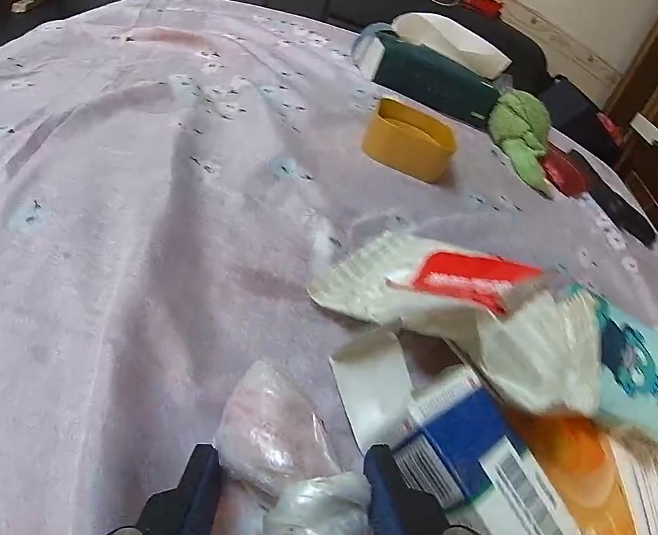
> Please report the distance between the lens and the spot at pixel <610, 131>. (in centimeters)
114.9 cm
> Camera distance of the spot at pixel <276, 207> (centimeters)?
21.8 cm
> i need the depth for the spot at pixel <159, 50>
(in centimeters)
34.2 cm
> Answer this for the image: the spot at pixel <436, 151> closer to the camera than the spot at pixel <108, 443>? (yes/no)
No
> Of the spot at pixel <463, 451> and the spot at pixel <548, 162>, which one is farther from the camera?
The spot at pixel <548, 162>
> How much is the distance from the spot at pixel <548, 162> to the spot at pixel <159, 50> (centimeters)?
42.6 cm
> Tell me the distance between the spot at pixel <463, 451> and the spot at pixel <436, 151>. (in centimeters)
22.4 cm
